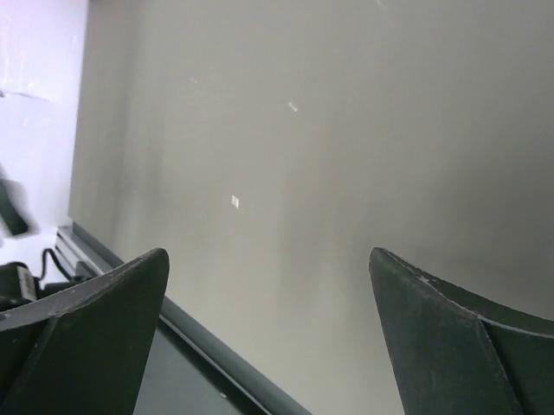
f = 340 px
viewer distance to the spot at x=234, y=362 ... 26.7 centimetres
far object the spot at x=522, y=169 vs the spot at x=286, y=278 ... The spot at x=286, y=278
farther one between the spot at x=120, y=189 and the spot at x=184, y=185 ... The spot at x=120, y=189
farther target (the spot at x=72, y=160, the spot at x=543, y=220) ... The spot at x=72, y=160
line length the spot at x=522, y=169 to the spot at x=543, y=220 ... 2.1 centimetres
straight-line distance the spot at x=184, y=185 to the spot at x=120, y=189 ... 18.0 centimetres
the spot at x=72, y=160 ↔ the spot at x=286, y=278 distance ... 68.5 centimetres
